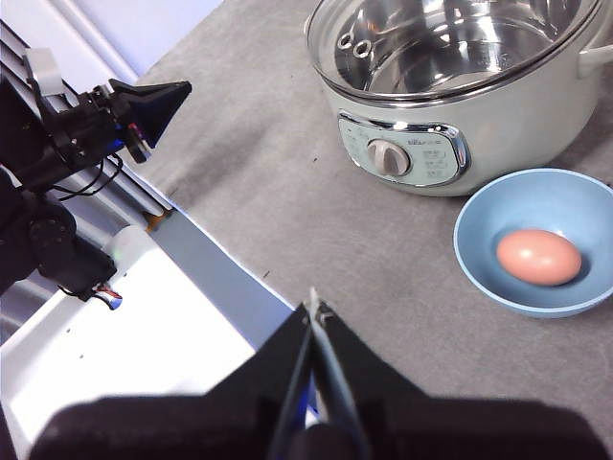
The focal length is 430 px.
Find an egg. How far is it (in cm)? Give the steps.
Location: (539, 256)
Edge pixels: (532, 283), (545, 230)
Size in pixels = √((545 − 532)² + (283 − 230)²) = 55 px
Real size ≈ 4.1 cm
Depth = focal length × real size / size in pixels = 430 × 4.1 / 55 = 32.1 cm
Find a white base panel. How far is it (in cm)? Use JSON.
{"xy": [144, 334], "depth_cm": 47.9}
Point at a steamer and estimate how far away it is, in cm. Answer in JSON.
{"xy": [508, 144], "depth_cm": 33.7}
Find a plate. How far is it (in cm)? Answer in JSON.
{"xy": [493, 207], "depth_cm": 35.8}
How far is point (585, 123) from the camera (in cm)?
37.2
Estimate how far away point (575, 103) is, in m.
0.338
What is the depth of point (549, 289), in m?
0.335
